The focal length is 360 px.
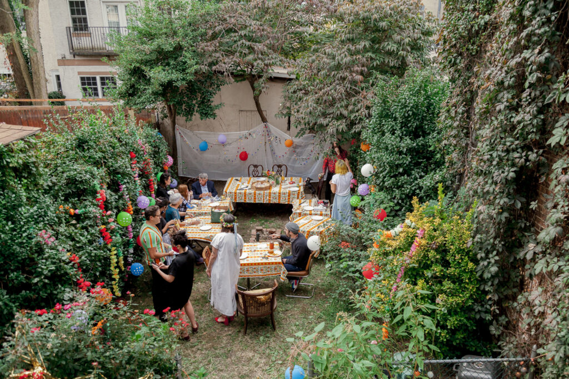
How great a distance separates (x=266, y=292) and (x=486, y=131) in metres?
3.44

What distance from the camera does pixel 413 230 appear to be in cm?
438

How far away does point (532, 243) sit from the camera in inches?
140

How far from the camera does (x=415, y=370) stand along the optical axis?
10.2 feet

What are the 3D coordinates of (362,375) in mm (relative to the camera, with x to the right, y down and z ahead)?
(604, 1444, 2775)

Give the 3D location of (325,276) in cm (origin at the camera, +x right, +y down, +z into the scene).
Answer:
(77, 165, 677)

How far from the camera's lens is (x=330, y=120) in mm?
8562

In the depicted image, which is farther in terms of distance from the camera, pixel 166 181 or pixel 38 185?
pixel 166 181

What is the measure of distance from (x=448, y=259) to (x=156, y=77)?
813cm

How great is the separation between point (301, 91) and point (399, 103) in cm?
349

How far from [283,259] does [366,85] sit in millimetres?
4679

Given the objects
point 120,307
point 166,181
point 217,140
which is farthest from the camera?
point 217,140

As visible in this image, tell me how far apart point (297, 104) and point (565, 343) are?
7.78 metres

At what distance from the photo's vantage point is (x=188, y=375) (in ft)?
13.1

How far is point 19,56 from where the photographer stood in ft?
41.6

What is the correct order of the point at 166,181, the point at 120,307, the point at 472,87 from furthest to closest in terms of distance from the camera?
the point at 166,181, the point at 472,87, the point at 120,307

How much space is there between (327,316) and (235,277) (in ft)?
5.18

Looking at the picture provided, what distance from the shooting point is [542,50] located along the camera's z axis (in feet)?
10.8

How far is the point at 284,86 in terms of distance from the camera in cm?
1047

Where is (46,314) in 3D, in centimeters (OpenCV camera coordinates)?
(-214, 112, 322)

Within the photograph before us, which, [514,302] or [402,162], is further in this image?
[402,162]

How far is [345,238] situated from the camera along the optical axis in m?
6.09
